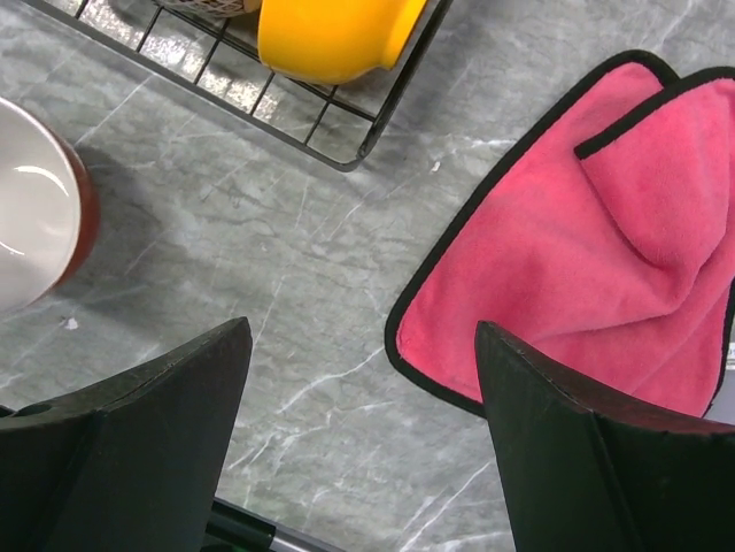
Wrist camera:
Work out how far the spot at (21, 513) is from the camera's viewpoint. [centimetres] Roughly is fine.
6 cm

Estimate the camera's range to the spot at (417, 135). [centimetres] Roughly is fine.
30 cm

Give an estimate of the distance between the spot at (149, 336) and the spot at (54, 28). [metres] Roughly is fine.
0.20 m

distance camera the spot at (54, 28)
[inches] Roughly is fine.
11 in

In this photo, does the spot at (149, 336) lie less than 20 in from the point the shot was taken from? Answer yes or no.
yes

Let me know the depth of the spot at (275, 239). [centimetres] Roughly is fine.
30 cm

